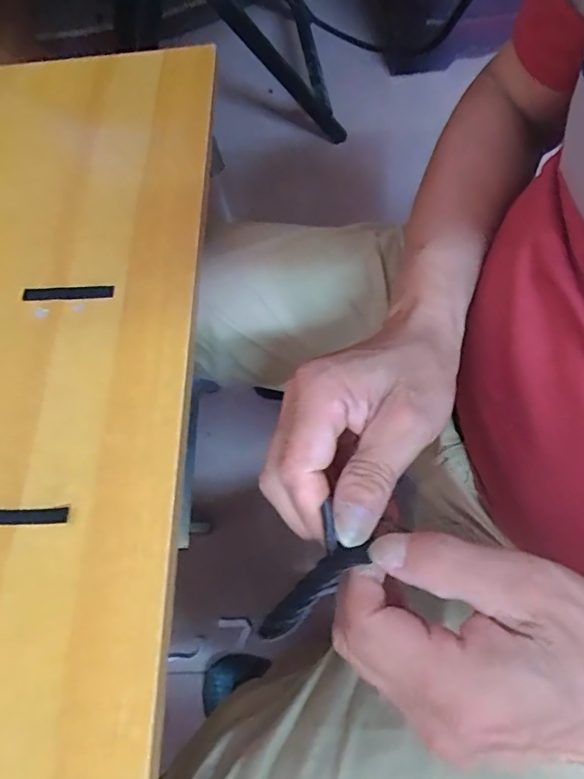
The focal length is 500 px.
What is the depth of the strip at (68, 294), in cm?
36.8
